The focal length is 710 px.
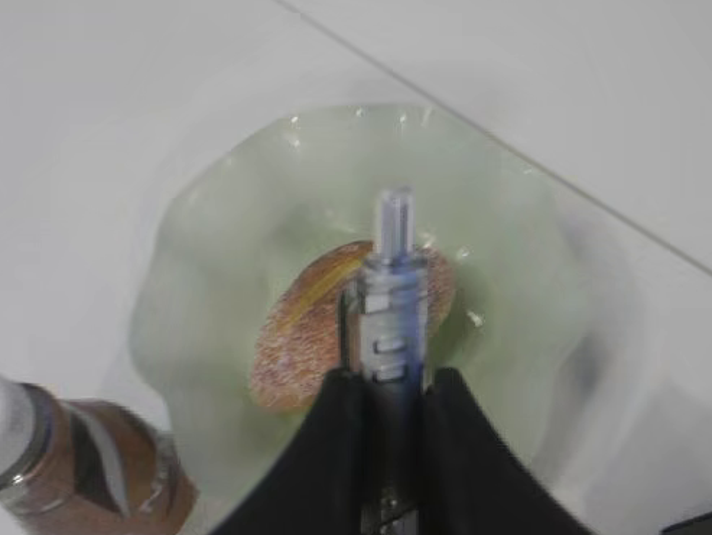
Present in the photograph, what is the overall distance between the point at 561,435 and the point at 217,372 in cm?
17.7

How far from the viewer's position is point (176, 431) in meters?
0.322

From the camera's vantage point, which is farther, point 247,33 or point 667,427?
point 247,33

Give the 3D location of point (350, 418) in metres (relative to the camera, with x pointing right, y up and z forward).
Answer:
(-0.001, -0.021, 0.099)

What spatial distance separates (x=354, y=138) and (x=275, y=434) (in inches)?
6.43

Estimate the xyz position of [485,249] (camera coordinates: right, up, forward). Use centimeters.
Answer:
(7.1, 1.0, 38.6)

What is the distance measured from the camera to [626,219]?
15.95 inches

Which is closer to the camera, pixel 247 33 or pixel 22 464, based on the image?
pixel 22 464

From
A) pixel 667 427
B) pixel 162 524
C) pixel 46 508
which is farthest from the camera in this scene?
pixel 667 427

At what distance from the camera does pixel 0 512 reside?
0.375m

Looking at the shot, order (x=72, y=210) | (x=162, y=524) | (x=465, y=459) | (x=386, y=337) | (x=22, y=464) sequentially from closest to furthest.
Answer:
(x=465, y=459)
(x=386, y=337)
(x=22, y=464)
(x=162, y=524)
(x=72, y=210)

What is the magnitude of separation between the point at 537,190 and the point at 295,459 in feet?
0.971

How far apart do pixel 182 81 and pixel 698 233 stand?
339mm

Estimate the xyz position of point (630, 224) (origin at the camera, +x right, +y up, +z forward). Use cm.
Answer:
(15.9, 2.5, 40.3)

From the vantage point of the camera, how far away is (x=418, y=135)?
15.27 inches

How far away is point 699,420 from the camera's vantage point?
35.6 cm

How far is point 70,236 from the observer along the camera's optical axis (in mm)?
439

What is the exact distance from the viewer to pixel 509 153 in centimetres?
36.8

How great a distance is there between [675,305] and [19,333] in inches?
14.41

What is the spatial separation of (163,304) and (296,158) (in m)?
0.106

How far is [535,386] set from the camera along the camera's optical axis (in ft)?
1.049

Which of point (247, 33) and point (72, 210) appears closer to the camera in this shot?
point (72, 210)

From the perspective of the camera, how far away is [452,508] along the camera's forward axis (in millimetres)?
80
